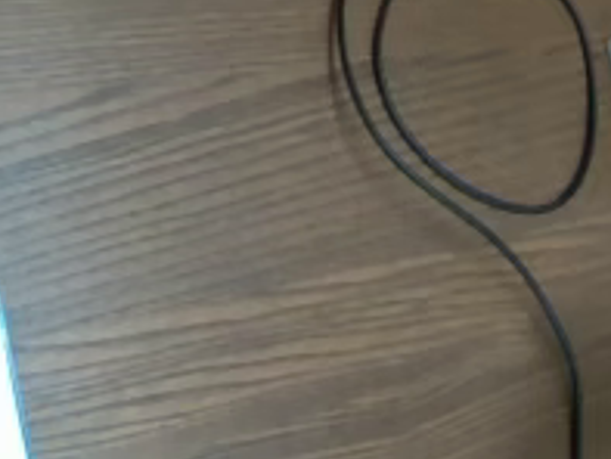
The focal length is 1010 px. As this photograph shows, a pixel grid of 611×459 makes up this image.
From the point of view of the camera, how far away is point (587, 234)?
25.90 inches

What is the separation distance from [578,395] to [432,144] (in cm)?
17.6

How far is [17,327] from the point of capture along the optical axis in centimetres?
47.3

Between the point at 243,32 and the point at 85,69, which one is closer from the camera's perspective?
the point at 85,69

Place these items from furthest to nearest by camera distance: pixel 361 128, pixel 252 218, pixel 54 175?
pixel 361 128 > pixel 252 218 > pixel 54 175

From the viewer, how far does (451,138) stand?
2.036 feet

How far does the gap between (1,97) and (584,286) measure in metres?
0.375

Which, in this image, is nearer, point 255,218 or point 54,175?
point 54,175

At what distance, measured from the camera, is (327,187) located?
22.48 inches

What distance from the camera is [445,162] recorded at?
0.614m

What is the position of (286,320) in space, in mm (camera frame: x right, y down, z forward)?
(-11, 48, 543)

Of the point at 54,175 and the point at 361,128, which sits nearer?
the point at 54,175

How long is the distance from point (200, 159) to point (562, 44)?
0.285m

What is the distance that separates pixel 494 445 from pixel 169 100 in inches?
10.58

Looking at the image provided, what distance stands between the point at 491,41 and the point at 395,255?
0.166 meters

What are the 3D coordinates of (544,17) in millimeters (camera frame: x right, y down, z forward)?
(159, -143, 680)

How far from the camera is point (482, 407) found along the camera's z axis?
0.593 m

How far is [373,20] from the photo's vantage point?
2.005ft

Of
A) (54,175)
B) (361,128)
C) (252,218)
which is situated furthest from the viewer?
(361,128)

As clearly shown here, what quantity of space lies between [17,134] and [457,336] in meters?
0.274

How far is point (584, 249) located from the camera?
25.75 inches

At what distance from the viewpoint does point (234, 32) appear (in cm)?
56.1

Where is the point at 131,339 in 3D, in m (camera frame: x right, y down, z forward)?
(-0.087, 0.054, 0.499)
